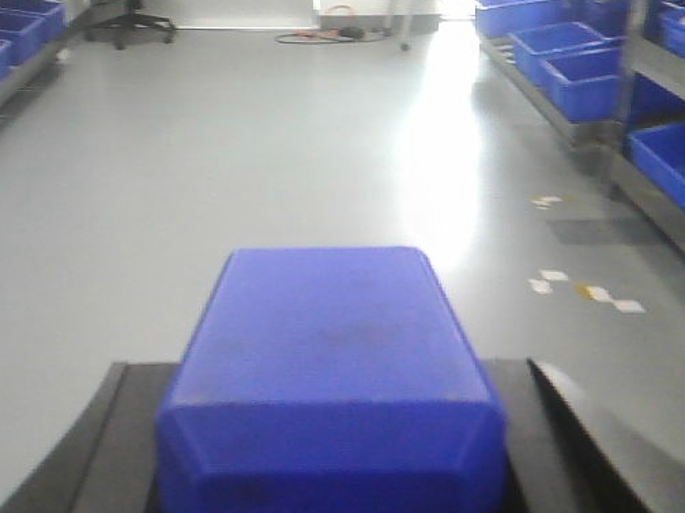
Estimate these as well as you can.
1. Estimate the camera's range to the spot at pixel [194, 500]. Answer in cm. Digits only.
7.4
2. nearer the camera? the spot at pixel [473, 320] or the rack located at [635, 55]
spot at pixel [473, 320]
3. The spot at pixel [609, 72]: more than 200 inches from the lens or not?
Nope.
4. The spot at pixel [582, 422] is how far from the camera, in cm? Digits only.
9.9
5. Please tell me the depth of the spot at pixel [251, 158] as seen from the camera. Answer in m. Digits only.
2.675
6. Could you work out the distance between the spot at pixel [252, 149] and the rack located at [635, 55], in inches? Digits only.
56.8
